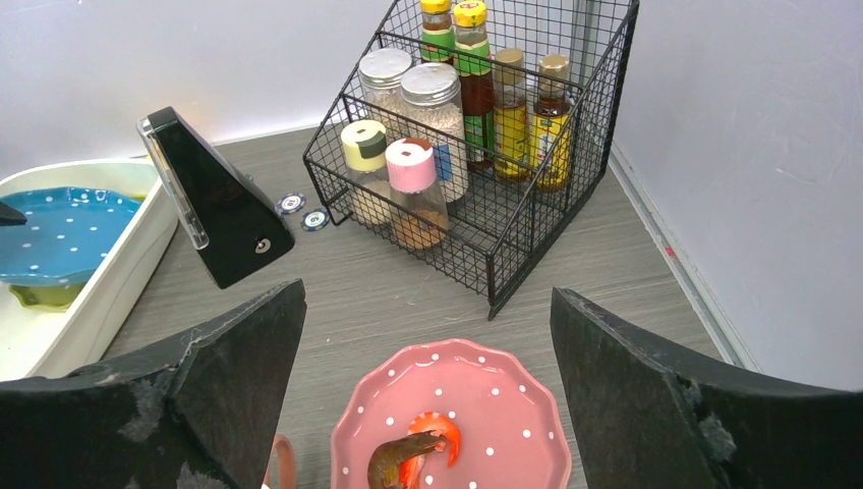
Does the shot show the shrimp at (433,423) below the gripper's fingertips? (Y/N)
Y
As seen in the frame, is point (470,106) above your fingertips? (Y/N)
Y
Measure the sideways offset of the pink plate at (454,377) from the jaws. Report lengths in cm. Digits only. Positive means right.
2.2
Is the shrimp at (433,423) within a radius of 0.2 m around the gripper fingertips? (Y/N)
N
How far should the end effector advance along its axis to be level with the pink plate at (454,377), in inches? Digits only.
3.3
